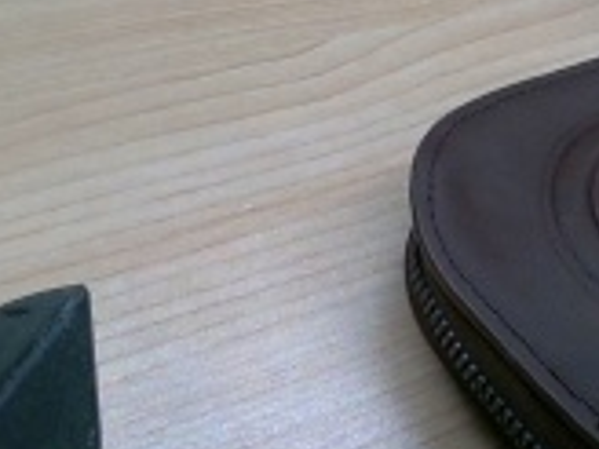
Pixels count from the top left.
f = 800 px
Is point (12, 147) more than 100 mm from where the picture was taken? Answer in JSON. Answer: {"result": true}
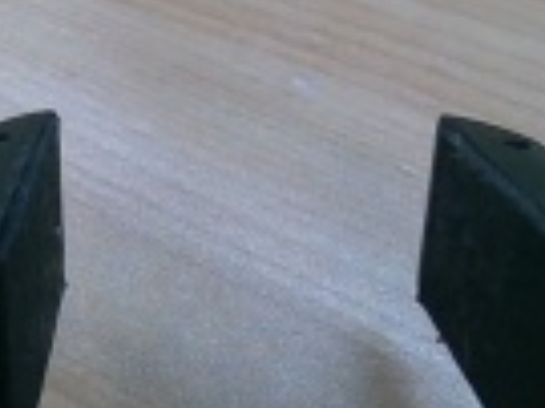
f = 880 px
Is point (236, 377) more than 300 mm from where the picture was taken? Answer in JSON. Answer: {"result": false}
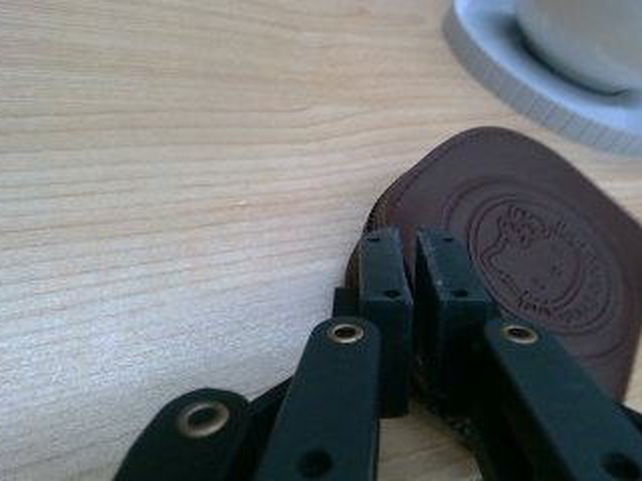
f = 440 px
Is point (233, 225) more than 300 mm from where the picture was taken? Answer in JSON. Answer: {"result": false}
